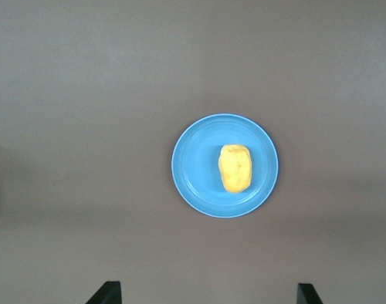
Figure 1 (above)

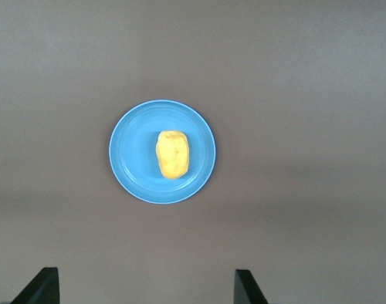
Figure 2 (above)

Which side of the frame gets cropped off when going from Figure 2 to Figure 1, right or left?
Right
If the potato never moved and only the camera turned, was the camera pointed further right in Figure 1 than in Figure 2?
No
